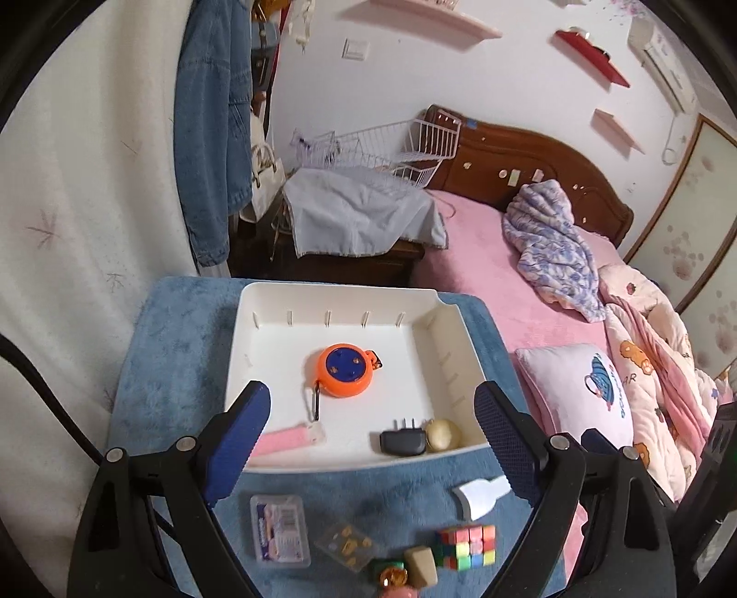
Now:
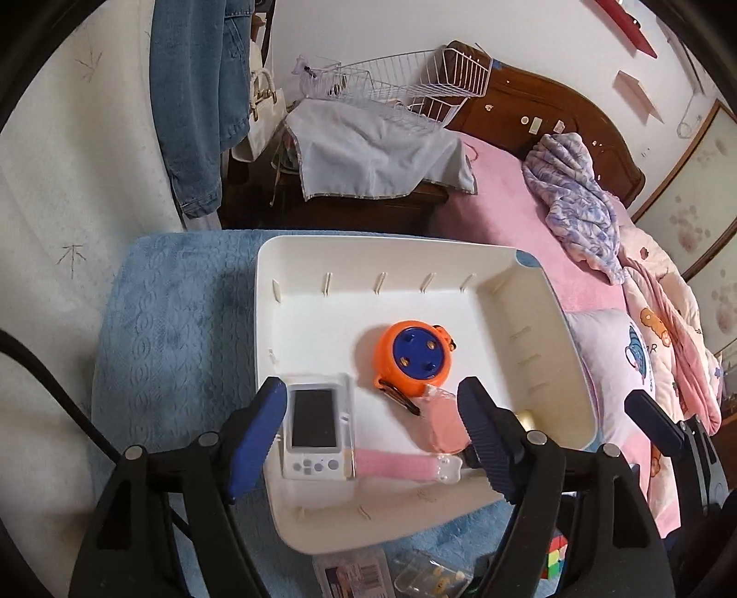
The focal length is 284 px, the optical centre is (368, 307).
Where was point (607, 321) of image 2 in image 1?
[566, 353]
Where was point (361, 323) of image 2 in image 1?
[313, 345]
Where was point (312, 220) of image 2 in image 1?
[306, 274]
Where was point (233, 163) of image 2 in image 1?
[241, 223]
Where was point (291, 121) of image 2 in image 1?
[288, 188]
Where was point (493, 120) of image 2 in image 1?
[474, 176]
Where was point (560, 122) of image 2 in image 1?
[538, 171]
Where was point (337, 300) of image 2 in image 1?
[298, 329]
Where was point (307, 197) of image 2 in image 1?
[299, 254]
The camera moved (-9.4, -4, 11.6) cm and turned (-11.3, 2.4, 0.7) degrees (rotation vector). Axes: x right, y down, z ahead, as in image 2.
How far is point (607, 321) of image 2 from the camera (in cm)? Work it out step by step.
Same point in image 1: (566, 353)
Lens distortion: too large to triangulate
Depth by eye ≈ 49.3 cm
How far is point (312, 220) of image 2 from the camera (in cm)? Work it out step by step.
Same point in image 1: (306, 274)
Lens distortion: small
Without the rotation = (306, 274) rotated by (11.3, -2.4, -0.7) degrees = (290, 215)
Shift in x = 290 − 312 = -22 px
Pixels from centre = 290 − 368 = -78 px
Depth = (focal length × move right − pixels from centre × move ahead) ÷ shift = (284 × (-9.4) − (-78) × 11.6) ÷ (-22) = (-2669.6 − (-904.8)) ÷ (-22) = -1764.8 ÷ (-22) = 80.2 cm
